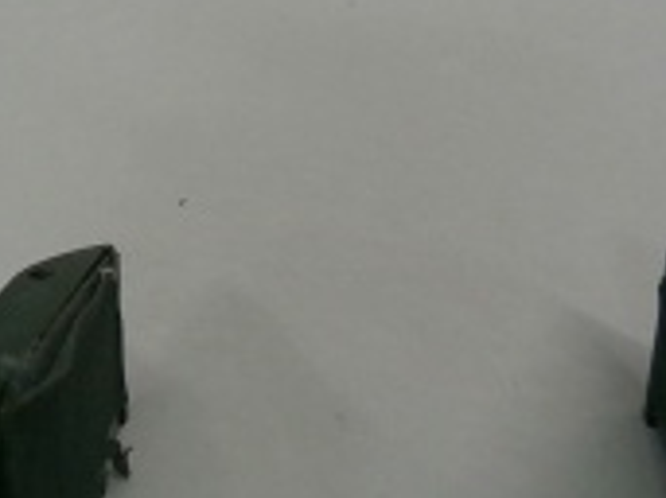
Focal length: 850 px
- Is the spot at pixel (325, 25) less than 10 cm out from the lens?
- No
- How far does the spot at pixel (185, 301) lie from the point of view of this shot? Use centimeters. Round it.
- 11 cm
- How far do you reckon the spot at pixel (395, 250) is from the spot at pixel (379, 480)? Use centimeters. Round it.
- 3 cm
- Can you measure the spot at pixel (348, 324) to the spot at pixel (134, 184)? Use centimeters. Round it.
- 4 cm
